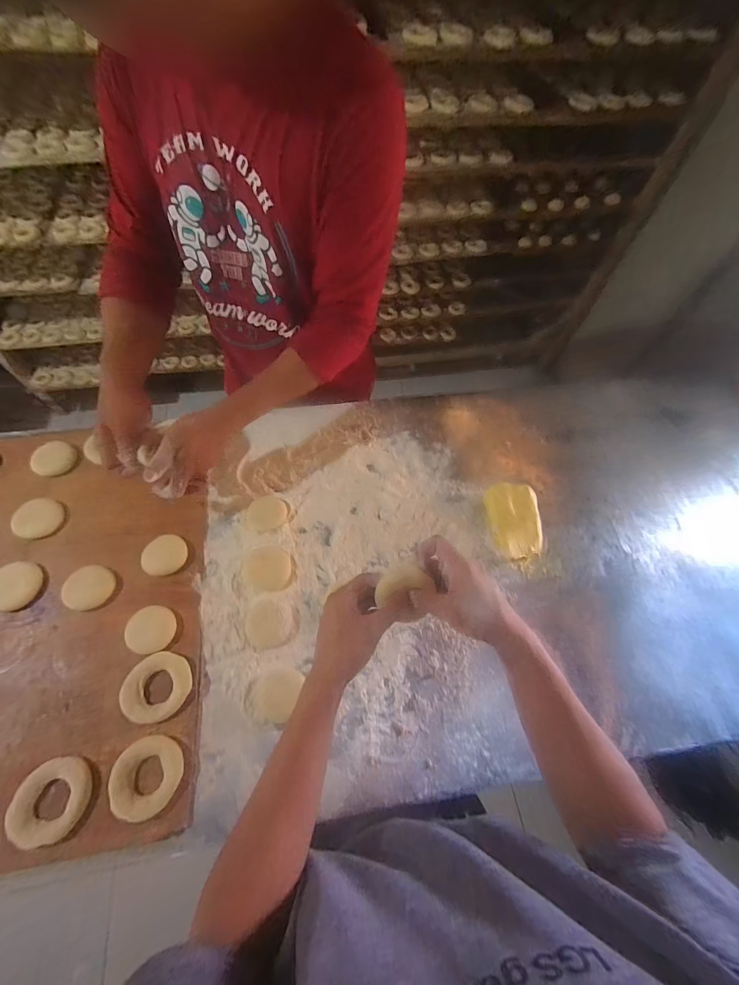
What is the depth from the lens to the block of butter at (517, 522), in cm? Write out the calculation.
Opposite edges: (513, 483), (513, 561)
Physical span across the line of sight ≈ 13.1 cm
Span in the image = 561 - 483 = 78 px
Focal length ≈ 370 px
Depth = focal length × physical span / span in the image = 370 × 13.1 / 78 = 62.1 cm
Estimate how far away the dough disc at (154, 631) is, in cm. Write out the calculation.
Opposite edges: (124, 630), (177, 630)
Physical span across the line of sight ≈ 7.5 cm
Span in the image = 177 - 124 = 53 px
Depth = focal length × physical span / span in the image = 370 × 7.5 / 53 = 52.4 cm
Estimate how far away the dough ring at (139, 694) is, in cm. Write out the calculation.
Opposite edges: (120, 688), (192, 688)
Physical span across the line of sight ≈ 9.6 cm
Span in the image = 192 - 120 = 72 px
Depth = focal length × physical span / span in the image = 370 × 9.6 / 72 = 49.3 cm
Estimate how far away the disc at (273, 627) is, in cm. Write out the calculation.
Opposite edges: (269, 597), (269, 649)
Physical span across the line of sight ≈ 7.7 cm
Span in the image = 649 - 597 = 52 px
Depth = focal length × physical span / span in the image = 370 × 7.7 / 52 = 54.8 cm
